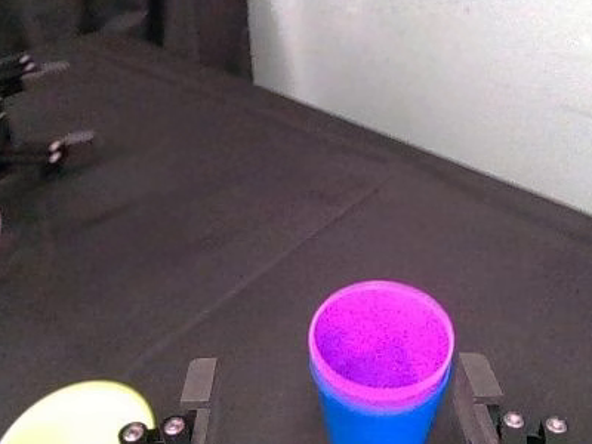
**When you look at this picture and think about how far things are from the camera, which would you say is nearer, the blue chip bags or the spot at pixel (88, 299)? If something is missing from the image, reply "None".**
None

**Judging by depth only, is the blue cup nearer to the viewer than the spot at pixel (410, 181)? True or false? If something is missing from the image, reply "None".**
true

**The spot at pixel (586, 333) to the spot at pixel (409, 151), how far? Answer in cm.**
24.2 centimeters

